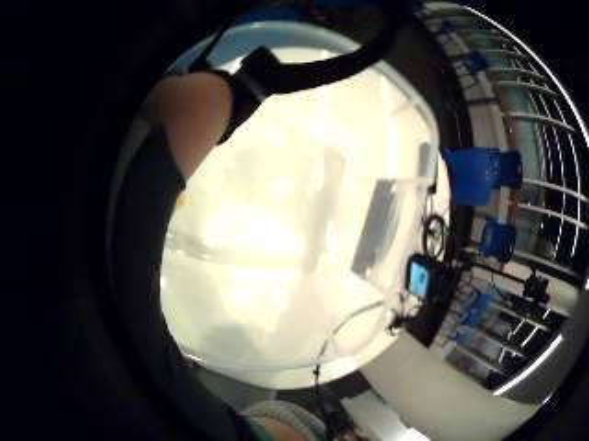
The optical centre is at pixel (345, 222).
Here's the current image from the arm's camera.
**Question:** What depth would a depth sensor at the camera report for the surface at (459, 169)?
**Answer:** 0.818 metres

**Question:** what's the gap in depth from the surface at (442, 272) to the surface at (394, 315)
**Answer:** 0.111 metres

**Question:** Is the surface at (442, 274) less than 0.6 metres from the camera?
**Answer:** yes

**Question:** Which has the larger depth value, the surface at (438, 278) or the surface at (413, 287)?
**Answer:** the surface at (413, 287)

